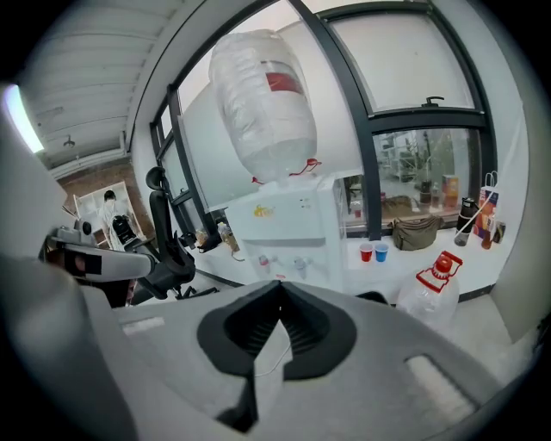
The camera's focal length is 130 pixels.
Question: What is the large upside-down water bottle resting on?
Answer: It is resting on top of the white water dispenser.

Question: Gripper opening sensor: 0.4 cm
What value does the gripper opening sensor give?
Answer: 0.4 cm

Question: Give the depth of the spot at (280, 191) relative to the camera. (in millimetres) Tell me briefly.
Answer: Roughly 273 millimeters from the viewpoint.

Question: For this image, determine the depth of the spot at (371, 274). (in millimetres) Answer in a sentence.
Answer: I'd say 541 millimeters.

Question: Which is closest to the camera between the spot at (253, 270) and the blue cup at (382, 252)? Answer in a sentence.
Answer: The closer one is the spot at (253, 270).

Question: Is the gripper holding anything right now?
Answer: No, the gripper doesn't appear to be holding anything.

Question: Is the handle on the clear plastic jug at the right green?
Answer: No, the handle on that jug is red.

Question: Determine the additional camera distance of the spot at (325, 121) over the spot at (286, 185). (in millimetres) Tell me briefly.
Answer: Looks like 341 millimeters.

